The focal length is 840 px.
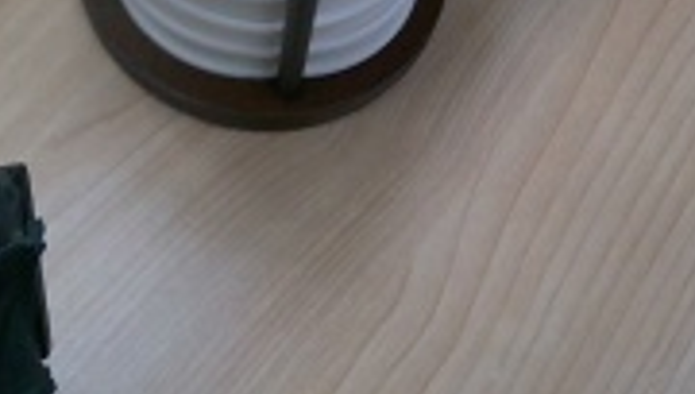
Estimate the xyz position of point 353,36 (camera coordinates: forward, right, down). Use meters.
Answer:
(0.211, 0.002, -0.040)

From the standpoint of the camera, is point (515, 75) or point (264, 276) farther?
point (515, 75)

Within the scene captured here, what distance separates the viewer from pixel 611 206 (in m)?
0.238

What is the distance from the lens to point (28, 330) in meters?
0.087

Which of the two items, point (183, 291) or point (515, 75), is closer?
point (183, 291)

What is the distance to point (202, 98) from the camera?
222 mm

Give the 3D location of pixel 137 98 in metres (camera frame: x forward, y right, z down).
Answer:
(0.232, -0.058, -0.027)

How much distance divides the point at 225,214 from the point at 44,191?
47 millimetres

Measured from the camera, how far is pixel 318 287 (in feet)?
0.724

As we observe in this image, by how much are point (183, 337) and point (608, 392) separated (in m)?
0.112

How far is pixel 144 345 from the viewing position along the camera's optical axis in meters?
0.211

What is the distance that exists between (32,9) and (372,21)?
99mm

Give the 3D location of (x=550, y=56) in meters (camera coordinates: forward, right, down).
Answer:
(0.251, 0.061, -0.043)

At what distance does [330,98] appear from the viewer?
0.738ft

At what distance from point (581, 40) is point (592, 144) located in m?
0.035

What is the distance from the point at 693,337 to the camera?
228 mm

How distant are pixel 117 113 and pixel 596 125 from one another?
0.449ft

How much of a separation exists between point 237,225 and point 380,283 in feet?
0.134

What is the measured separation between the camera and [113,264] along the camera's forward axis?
0.710 feet

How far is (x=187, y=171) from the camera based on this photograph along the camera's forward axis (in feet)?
0.744
